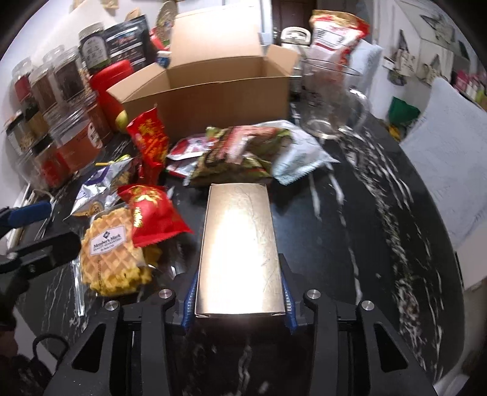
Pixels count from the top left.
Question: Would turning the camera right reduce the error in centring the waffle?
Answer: no

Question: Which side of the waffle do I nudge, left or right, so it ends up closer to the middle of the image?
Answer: left

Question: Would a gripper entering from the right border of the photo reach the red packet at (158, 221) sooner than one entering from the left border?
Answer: no

